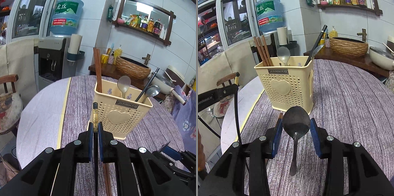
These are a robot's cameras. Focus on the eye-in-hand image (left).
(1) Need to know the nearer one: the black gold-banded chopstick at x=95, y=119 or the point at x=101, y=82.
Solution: black gold-banded chopstick at x=95, y=119
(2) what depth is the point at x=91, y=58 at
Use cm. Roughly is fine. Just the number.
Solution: 84
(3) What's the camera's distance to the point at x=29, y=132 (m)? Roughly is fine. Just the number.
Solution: 0.21
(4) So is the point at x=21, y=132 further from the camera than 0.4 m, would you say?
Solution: no
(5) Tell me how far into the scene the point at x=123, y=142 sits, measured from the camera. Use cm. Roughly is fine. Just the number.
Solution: 26
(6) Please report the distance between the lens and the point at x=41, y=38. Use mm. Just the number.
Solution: 588
